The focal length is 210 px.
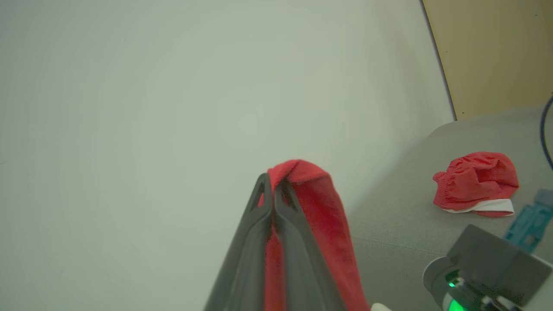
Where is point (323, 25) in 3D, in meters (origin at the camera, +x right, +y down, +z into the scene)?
(0.174, -0.540, 0.798)

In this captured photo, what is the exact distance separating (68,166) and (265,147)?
1.469ft

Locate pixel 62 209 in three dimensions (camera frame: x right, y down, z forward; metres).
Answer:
(-0.405, 0.083, 0.367)

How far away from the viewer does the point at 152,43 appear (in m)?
0.468

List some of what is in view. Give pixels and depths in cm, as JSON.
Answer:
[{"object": "grey seat", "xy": [402, 224], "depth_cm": 49.6}]

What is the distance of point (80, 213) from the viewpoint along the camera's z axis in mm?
383

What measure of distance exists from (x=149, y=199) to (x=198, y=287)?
0.790 feet

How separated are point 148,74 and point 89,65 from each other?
109 millimetres

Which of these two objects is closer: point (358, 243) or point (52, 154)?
point (52, 154)

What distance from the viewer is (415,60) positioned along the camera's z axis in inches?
49.09

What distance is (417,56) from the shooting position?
126.7 centimetres

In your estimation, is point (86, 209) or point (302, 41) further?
point (302, 41)

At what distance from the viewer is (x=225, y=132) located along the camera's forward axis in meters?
0.563

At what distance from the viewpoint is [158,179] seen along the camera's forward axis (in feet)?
1.527

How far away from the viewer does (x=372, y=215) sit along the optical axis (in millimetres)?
587

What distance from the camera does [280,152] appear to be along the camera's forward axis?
2.173 feet

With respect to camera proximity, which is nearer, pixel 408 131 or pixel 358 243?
pixel 358 243

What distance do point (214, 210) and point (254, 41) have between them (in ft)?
1.657
